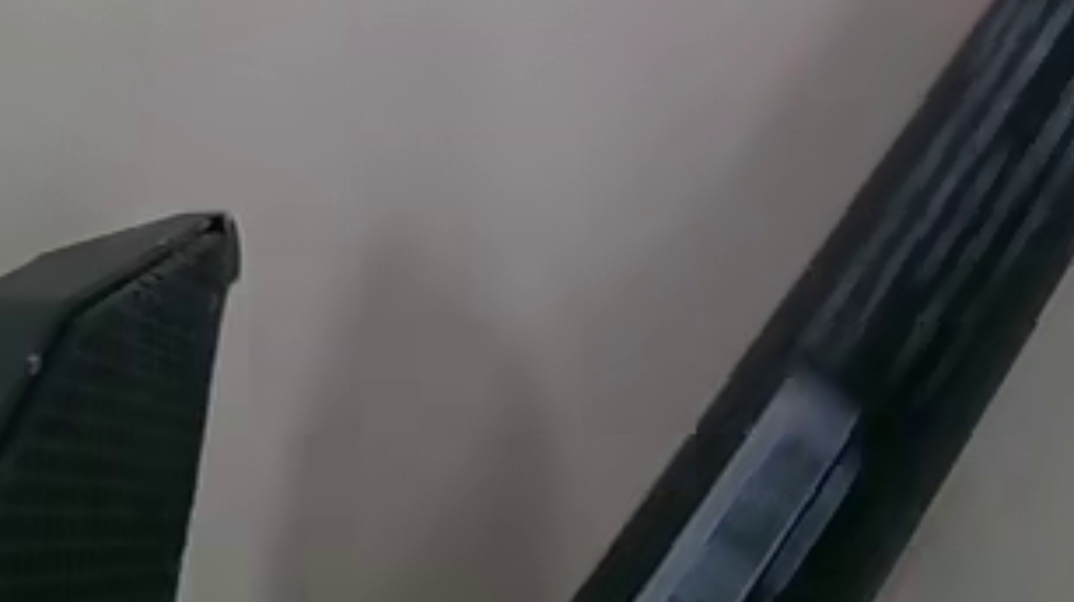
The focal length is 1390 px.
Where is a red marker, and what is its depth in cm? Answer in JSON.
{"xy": [883, 344], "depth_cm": 10.9}
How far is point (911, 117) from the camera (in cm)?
12.2
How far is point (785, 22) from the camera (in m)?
0.140
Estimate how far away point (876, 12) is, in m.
0.141
